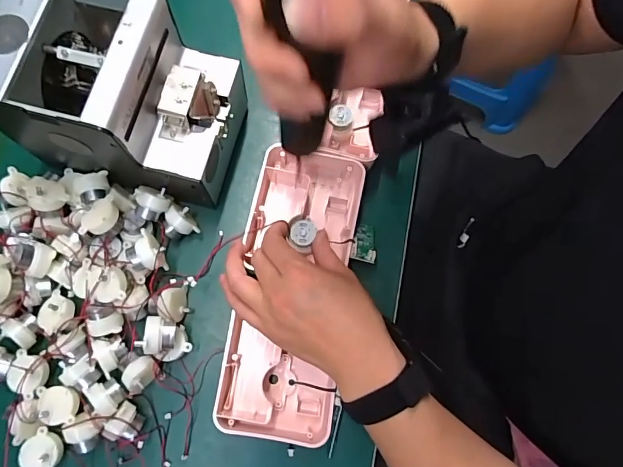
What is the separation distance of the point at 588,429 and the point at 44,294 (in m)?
0.56

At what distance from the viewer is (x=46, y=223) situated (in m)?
0.39

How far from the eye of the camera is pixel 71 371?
1.178ft

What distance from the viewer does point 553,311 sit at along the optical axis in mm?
518

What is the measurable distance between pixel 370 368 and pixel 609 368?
1.080 ft

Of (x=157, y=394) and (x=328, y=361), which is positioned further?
(x=157, y=394)

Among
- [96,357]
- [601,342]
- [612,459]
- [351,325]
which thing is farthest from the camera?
[601,342]

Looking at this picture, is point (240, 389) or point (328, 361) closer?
point (328, 361)

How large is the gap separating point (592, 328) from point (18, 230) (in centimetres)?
62.3

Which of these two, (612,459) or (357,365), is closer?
(357,365)

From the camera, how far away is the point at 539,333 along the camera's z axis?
0.51m

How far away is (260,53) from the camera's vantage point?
0.689ft

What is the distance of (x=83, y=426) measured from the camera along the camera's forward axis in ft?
1.14

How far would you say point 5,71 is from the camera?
299mm

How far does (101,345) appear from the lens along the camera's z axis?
0.37m

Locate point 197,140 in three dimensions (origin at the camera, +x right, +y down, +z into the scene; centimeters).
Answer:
(-10.2, -8.2, 36.7)

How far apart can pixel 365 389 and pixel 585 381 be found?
31.2 centimetres

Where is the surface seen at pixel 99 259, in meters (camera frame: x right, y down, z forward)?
(-0.201, 0.024, 0.388)

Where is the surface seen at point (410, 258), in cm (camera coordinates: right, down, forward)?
(13.0, 3.3, 56.1)

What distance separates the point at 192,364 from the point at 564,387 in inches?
15.90

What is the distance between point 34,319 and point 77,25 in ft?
0.88

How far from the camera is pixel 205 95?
36.6 centimetres

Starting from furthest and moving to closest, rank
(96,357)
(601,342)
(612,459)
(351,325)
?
(601,342), (612,459), (96,357), (351,325)
